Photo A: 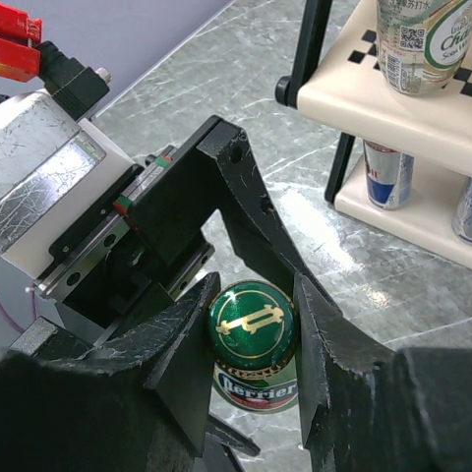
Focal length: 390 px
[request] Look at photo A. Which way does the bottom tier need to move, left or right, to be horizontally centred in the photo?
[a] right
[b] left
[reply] [b]
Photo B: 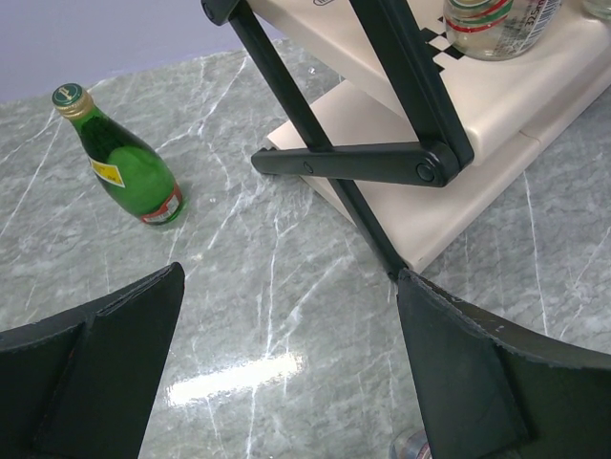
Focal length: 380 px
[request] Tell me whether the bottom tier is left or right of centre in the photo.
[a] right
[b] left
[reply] [a]
